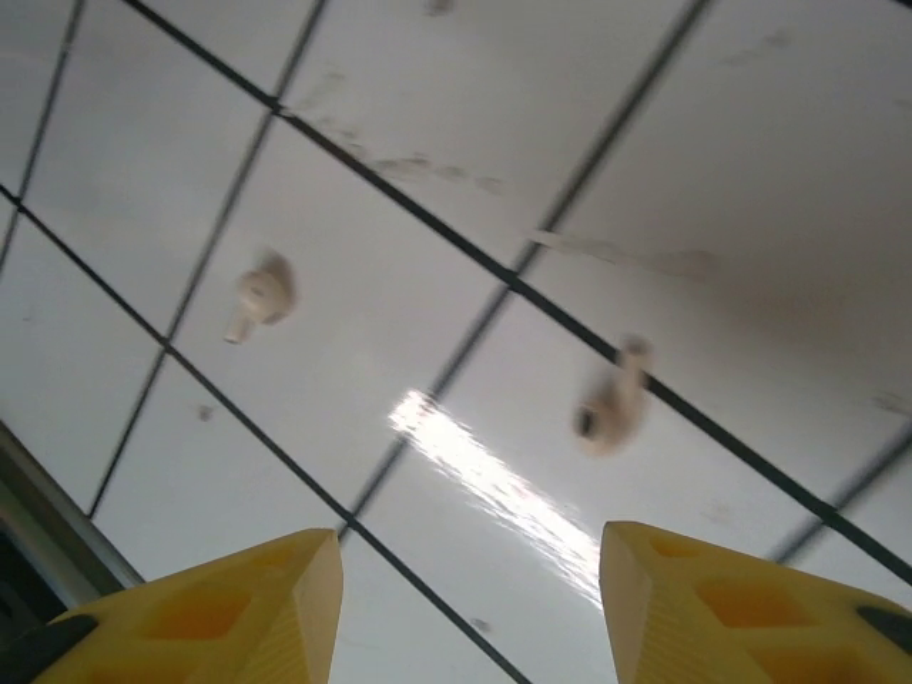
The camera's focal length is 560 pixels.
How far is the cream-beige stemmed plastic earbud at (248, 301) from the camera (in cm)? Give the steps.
True size ≈ 1.5 cm
Endpoints: (238, 283), (262, 324)
Size in pixels = √((262 - 238)² + (324 - 283)²) = 48 px
Distance = focal length · true size / size in pixels = 560 · 1.5 / 48 = 17.5 cm
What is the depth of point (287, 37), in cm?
17.9
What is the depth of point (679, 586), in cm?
6.7
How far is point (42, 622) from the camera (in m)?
0.261
